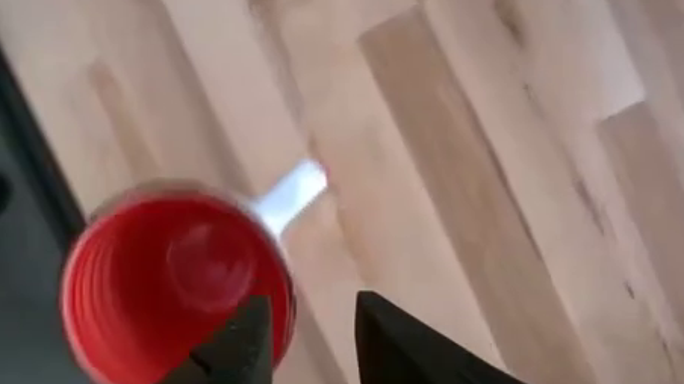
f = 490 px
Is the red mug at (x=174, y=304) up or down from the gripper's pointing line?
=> down
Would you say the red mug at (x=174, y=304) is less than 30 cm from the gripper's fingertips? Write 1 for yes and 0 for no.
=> 1
